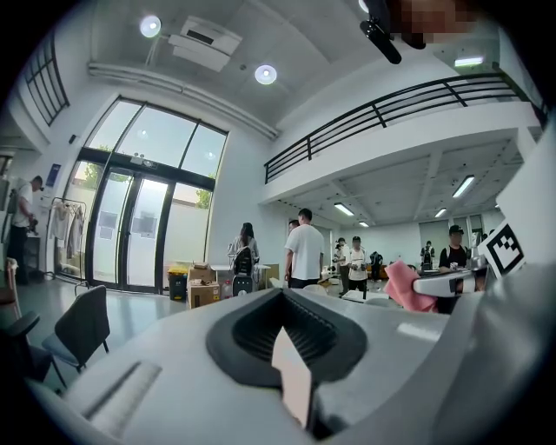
Query: Depth ordering question: the spot at (390, 168) in front of the spot at (213, 229) relative to the camera?
Result: Yes.
Query: Can you tell if the spot at (216, 180) is closer to the camera than the spot at (262, 218)?
Result: Yes.
Query: Is the spot at (257, 210) nearer the camera than the spot at (369, 116), or is it the reverse? Tell me briefly.
Result: It looks like the spot at (369, 116) is nearer.
